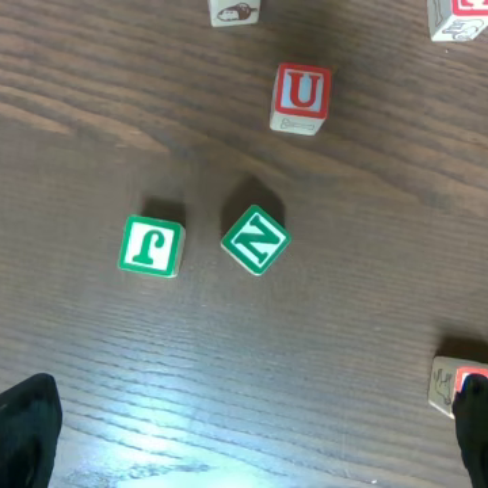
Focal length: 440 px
(1) Tell me how far the end effector's fingertips are from the cube at (x=152, y=244).
A: 15.8 cm
B: 7.7 cm
Solution: A
(2) Relative to where the hand is now, is the block at (x=302, y=82) left or right?
A: right
B: left
Solution: A
(3) Measured only along the gripper's pointing direction, how far away from the fingertips is the block at (x=302, y=82)?
A: 64.9 cm
B: 35.6 cm
C: 19.5 cm
D: 10.7 cm
Solution: C
